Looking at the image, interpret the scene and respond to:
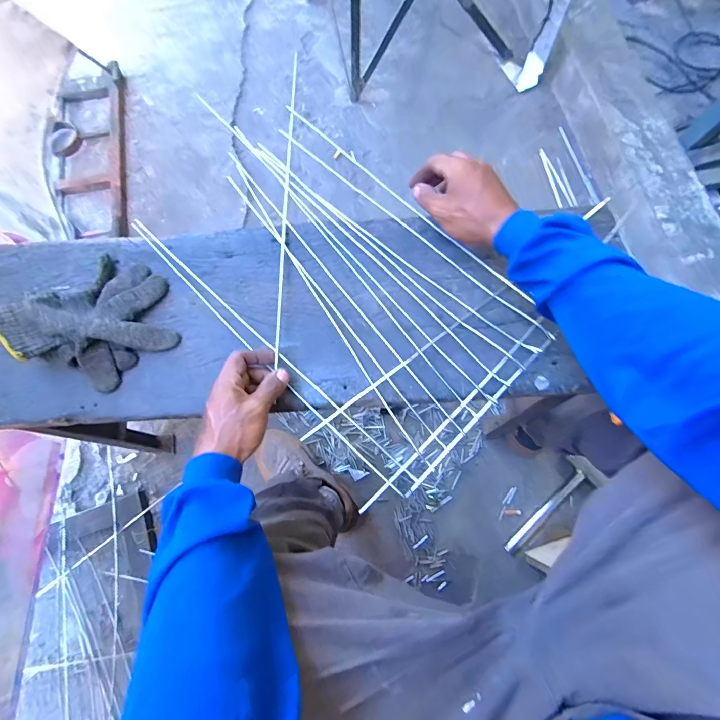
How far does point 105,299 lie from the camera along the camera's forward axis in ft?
1.484

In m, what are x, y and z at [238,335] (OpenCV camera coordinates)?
(-0.152, -0.030, 0.454)

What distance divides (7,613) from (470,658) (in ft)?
2.736

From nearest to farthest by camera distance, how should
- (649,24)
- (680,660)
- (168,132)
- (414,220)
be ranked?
(680,660), (414,220), (168,132), (649,24)

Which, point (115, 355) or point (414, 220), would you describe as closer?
point (115, 355)

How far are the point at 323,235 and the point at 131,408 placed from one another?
1.065 ft

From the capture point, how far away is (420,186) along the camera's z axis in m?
0.428

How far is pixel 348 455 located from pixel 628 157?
3.136 feet

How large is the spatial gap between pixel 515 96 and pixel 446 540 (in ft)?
3.833

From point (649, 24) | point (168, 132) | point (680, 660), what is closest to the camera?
point (680, 660)

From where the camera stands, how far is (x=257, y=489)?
2.538ft

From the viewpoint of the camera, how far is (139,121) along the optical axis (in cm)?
101.3

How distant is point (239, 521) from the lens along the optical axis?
29.0cm

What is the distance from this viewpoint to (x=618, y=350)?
30.2 centimetres

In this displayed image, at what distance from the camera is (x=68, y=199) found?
3.114ft

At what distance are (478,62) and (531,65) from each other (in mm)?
147

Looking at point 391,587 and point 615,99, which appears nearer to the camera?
point 391,587

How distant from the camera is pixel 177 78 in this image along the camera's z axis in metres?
1.044

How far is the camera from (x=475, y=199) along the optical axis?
14.29 inches

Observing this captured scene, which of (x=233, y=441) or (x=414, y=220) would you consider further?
(x=414, y=220)

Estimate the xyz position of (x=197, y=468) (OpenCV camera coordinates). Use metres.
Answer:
(-0.141, 0.094, 0.314)

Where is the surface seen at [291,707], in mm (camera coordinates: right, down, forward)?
(-44, 225, 235)

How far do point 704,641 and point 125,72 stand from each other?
64.47 inches
